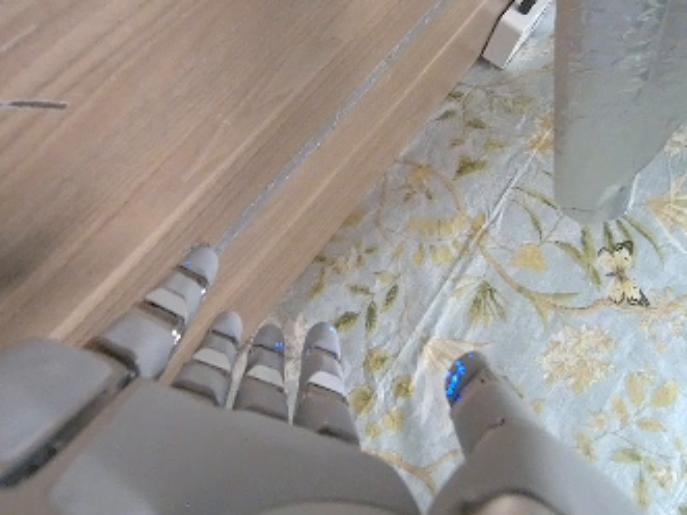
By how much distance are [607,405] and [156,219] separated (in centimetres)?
53.8

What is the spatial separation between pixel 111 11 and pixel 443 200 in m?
0.561

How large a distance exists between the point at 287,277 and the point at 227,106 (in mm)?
332

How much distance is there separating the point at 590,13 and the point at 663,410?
0.510m

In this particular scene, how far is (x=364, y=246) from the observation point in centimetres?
65.1

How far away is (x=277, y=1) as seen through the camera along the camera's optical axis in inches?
9.99

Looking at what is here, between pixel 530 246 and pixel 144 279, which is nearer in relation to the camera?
pixel 144 279

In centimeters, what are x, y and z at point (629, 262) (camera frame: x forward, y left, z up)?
(62.4, -35.8, -1.0)

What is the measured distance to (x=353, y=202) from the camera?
2.179 ft

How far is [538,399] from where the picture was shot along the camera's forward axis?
21.83 inches

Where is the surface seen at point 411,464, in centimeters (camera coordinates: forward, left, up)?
(52.7, -7.8, -22.3)

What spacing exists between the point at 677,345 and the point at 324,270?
0.435m

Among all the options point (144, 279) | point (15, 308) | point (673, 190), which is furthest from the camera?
point (673, 190)

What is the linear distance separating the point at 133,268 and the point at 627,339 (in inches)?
22.46

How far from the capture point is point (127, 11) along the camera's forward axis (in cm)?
17.4

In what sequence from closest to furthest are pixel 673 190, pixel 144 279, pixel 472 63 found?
pixel 144 279 < pixel 673 190 < pixel 472 63

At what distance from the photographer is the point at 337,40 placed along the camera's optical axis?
34.3 centimetres

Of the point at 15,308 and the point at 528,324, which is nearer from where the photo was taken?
the point at 15,308

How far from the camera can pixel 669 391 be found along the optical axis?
0.568 metres

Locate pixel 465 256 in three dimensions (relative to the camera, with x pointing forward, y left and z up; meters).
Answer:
(0.634, -0.159, -0.002)

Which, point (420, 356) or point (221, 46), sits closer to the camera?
point (221, 46)

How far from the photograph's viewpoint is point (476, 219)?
26.05 inches

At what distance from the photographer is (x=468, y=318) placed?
59.5 cm
